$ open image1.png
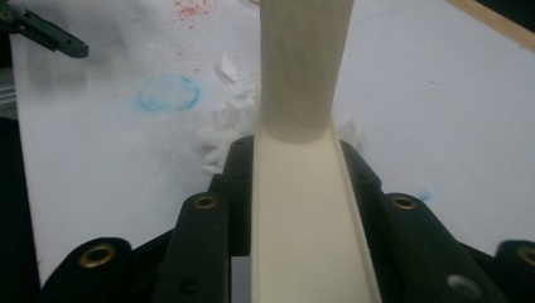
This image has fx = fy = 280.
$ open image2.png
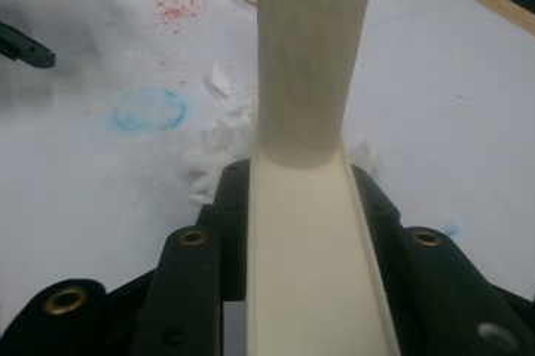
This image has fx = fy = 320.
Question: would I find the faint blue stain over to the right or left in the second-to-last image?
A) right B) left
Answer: B) left

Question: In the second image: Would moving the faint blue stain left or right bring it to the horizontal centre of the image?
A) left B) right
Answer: B) right

